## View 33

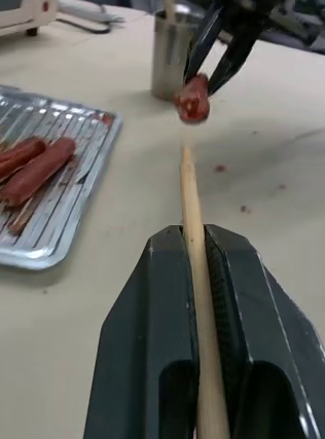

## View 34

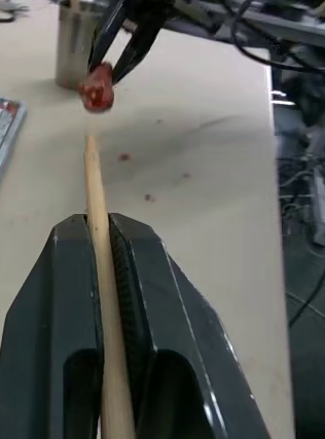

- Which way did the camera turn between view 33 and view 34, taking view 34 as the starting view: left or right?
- left
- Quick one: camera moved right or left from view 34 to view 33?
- left
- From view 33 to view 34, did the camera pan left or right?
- right
